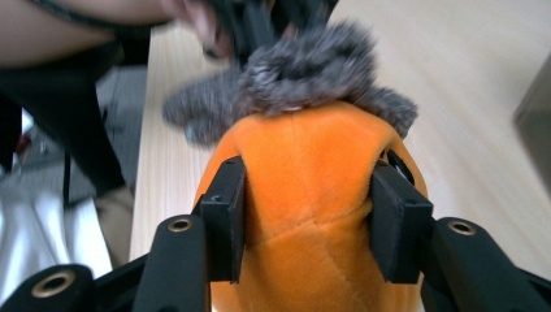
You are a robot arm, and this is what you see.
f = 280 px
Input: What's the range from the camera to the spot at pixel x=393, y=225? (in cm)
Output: approximately 7.0 centimetres
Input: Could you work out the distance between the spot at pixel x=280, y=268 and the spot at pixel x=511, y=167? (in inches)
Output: approximately 10.0 inches
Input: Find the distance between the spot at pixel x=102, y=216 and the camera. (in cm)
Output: approximately 32.8 centimetres
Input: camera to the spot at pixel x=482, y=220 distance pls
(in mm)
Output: approximately 212 millimetres
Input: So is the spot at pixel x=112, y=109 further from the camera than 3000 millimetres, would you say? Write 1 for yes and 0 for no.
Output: 0
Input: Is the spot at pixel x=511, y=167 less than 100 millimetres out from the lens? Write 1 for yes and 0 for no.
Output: 0
